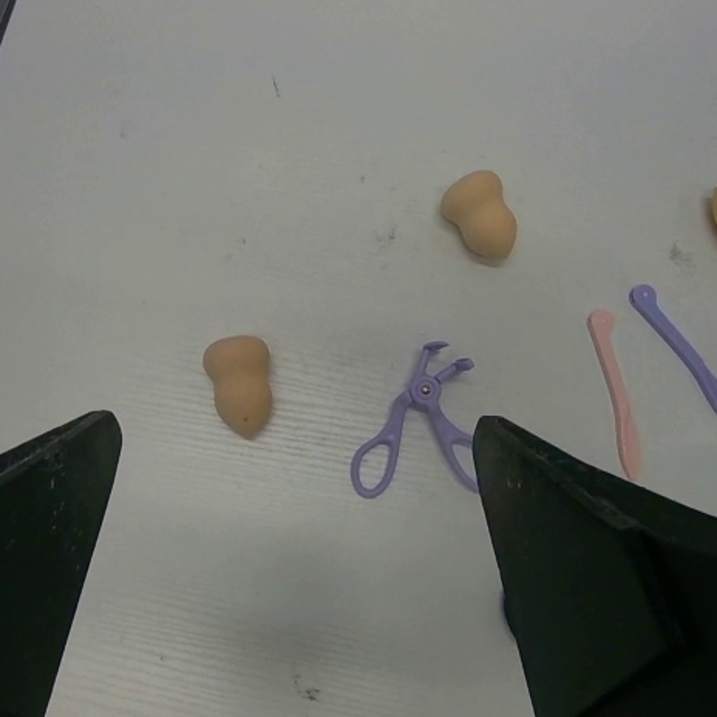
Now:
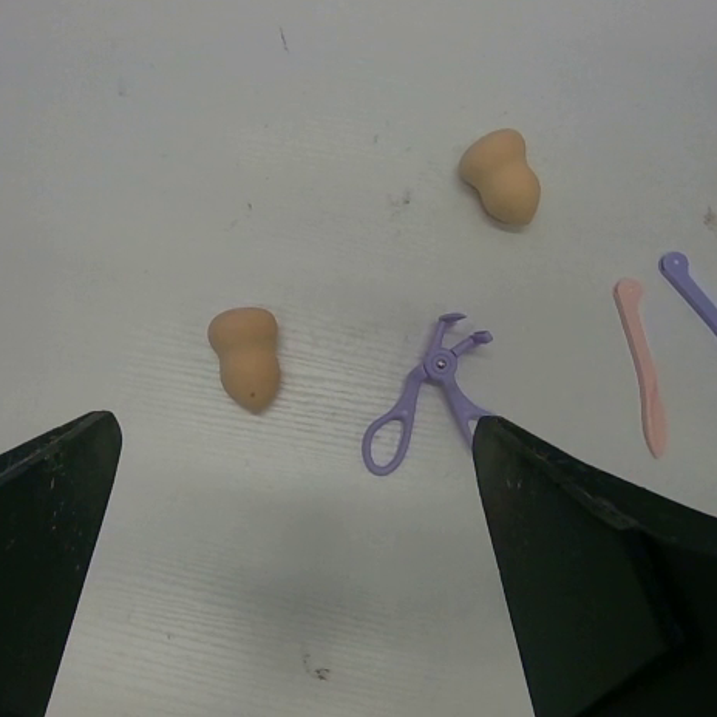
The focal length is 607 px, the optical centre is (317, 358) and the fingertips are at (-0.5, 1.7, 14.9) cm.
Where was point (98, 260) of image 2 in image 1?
[98, 290]
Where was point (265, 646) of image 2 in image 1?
[256, 667]
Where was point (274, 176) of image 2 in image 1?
[266, 213]
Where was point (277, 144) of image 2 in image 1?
[269, 183]
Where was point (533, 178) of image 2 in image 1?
[510, 216]
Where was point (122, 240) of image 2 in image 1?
[122, 271]
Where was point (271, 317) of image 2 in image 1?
[263, 345]
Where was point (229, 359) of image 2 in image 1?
[223, 385]
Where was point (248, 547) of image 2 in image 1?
[239, 569]
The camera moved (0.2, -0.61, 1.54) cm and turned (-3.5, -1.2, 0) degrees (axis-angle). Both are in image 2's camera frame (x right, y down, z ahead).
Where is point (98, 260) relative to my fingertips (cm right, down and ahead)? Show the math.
Same point in image 1: (98, 290)
Lens distortion: small, but the point shifts too little to triangulate reliably
Estimated depth ~ 35.8 cm
Right of the camera = (x - centre x) * depth / focal length = (98 - 317) * 35.8 / 607 = -12.9 cm
Down from the camera = (y - centre y) * depth / focal length = (260 - 358) * 35.8 / 607 = -5.8 cm
From the fingertips = (right, down, depth) - fingertips = (-12.9, -5.8, 35.8) - (-0.5, 1.7, 14.9) = (-12.4, -7.5, 20.9) cm
Between the fingers? no
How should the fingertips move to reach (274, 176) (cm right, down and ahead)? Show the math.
Same point in image 1: (266, 213)
Lens distortion: small
Without the rotation = (266, 213) rotated by (3.5, 1.2, 0) degrees = (278, 173)
Parallax in x = 278 - 274 = 4 px, too small to triangulate
Estimated depth ~ 36.9 cm
Right of the camera = (x - centre x) * depth / focal length = (274 - 317) * 36.9 / 607 = -2.6 cm
Down from the camera = (y - centre y) * depth / focal length = (176 - 358) * 36.9 / 607 = -11.1 cm
From the fingertips = (right, down, depth) - fingertips = (-2.6, -11.1, 36.9) - (-0.5, 1.7, 14.9) = (-2.1, -12.8, 22.0) cm
Between the fingers? no
